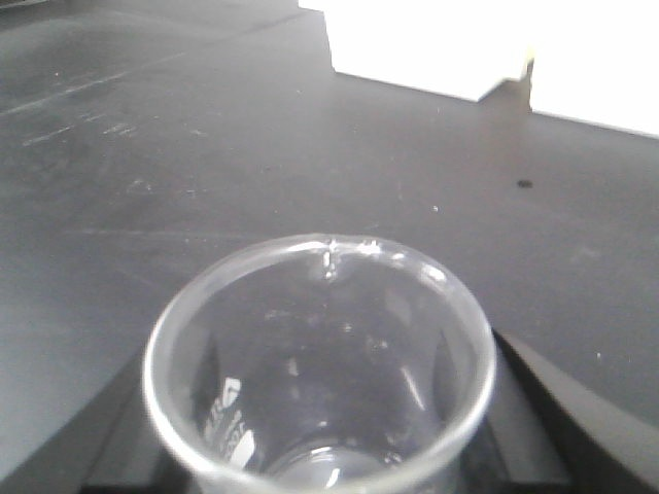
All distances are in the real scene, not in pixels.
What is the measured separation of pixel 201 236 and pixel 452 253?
119mm

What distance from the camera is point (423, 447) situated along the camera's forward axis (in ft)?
0.357

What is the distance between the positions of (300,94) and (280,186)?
140 millimetres

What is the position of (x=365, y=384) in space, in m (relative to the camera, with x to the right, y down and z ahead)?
(0.008, 0.036, 0.119)

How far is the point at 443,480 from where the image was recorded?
7.6 cm

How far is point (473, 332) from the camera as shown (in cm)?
9.2

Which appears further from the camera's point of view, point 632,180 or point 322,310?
point 632,180

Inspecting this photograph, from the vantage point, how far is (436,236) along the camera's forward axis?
239 millimetres

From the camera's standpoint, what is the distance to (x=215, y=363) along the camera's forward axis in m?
0.102

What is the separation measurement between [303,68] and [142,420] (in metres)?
0.405

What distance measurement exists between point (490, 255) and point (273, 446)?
0.465 ft

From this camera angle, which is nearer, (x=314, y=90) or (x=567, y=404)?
(x=567, y=404)

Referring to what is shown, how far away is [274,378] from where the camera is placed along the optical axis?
11.6 cm

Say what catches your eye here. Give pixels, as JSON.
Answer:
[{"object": "beaker", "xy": [320, 380]}]

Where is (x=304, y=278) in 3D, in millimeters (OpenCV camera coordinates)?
(-5, 11, 112)

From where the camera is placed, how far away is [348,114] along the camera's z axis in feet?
1.176

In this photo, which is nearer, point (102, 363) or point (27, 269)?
point (102, 363)

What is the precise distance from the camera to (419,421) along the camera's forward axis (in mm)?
109
